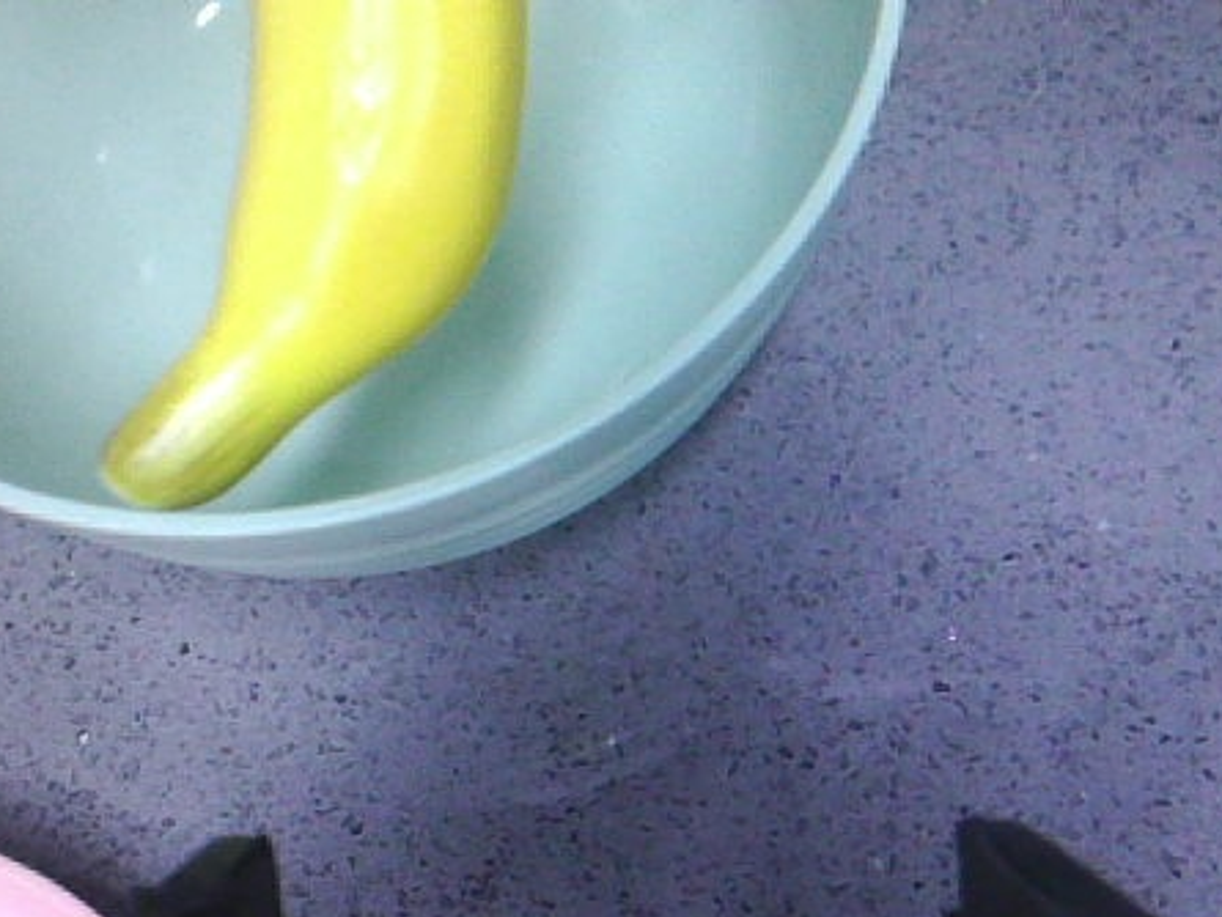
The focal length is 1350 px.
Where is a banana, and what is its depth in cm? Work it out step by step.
Location: (385, 102)
Edges: (230, 218), (462, 296)
Apparent size = sqrt((462 - 230)^2 + (296 - 218)^2) = 245 px
Physical size: about 3.8 cm
Distance = focal length * physical size / apparent size = 1350 * 3.8 / 245 = 20.9 cm
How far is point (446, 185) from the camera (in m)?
0.211
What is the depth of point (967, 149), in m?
0.305
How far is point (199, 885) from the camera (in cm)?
10.0
